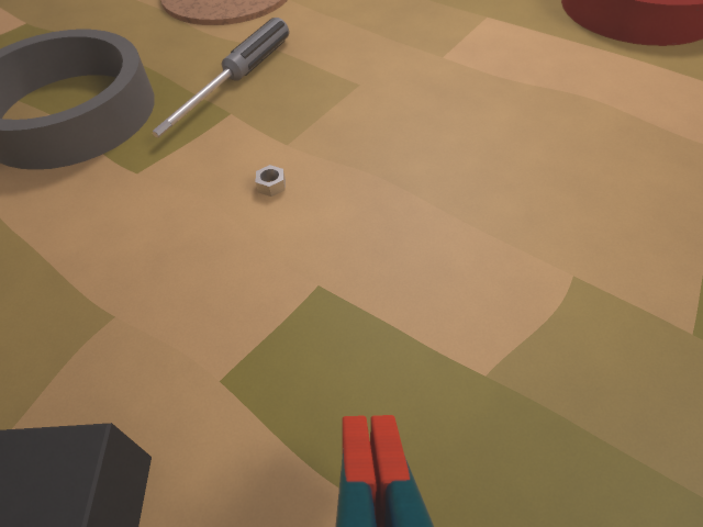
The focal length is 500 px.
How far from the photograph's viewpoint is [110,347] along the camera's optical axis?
0.614ft

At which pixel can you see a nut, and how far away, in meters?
[268,176], 0.237 meters

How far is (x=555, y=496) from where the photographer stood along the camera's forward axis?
150 mm

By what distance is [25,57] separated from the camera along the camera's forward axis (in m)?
0.281

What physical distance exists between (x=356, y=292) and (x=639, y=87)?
20.5 centimetres

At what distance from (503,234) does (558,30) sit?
0.180 meters

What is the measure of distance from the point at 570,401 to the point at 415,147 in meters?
0.139

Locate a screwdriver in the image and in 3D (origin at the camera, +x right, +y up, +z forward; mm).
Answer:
(236, 65), at (-65, 112, 281)

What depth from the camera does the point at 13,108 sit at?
11.16 inches

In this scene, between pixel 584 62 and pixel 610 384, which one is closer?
pixel 610 384

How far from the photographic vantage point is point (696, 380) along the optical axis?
0.171m

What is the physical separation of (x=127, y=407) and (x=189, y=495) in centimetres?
3.9

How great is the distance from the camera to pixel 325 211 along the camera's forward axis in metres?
0.226

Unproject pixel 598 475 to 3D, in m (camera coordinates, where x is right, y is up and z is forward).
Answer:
(0.076, -0.065, 0.153)

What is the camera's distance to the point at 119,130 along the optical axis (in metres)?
0.255

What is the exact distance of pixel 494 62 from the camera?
0.966 feet

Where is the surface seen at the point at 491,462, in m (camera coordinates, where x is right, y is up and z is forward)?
(0.044, -0.063, 0.157)

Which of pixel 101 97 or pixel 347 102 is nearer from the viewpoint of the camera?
pixel 101 97

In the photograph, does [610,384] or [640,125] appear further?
[640,125]
